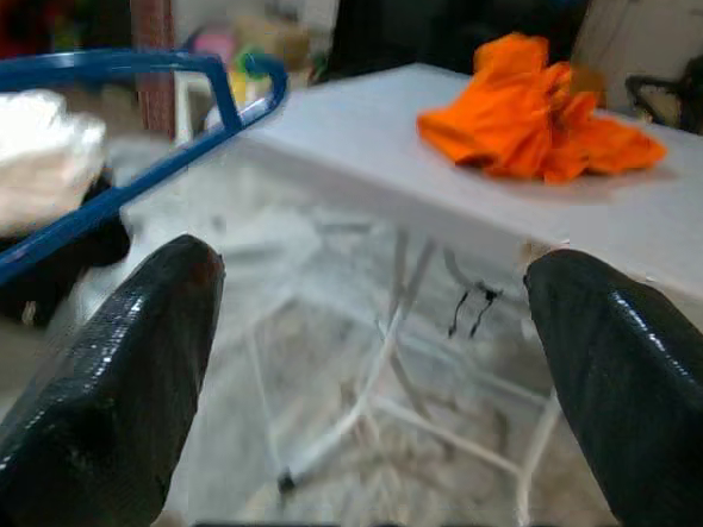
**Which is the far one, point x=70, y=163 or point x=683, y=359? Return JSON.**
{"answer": "point x=70, y=163"}

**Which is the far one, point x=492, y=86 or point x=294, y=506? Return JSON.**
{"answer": "point x=294, y=506"}

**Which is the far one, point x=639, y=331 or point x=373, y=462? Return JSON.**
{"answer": "point x=373, y=462"}

